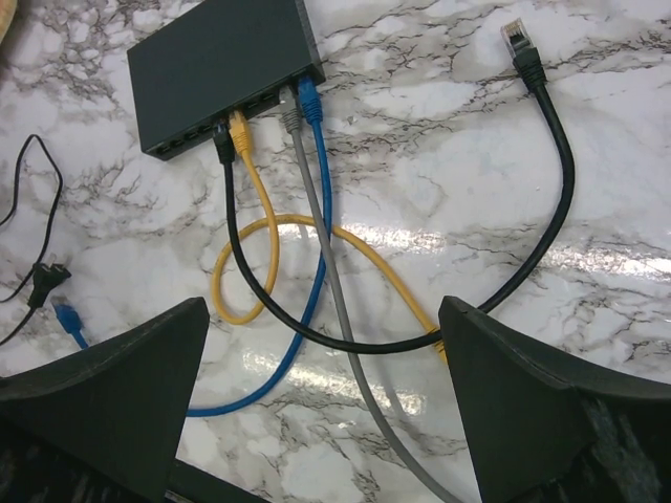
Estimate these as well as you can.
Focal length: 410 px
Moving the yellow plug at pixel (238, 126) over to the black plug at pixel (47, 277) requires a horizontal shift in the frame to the left.
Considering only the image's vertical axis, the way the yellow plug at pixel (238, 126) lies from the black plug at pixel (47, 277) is up.
